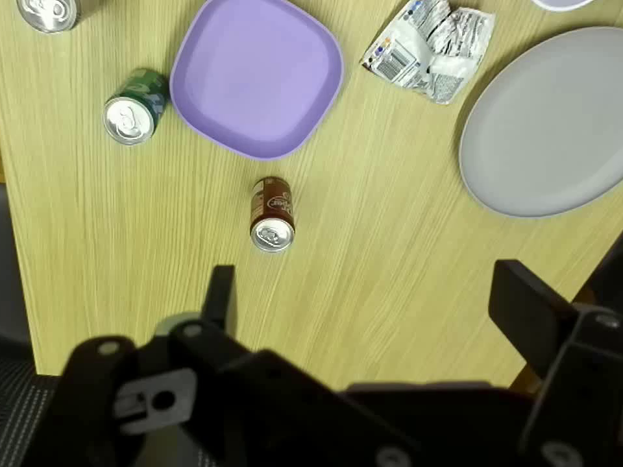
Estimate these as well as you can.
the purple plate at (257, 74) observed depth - 571 millimetres.
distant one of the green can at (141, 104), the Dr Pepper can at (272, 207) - The Dr Pepper can.
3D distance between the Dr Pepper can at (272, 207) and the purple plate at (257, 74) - 162 millimetres.
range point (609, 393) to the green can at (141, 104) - 485 millimetres.
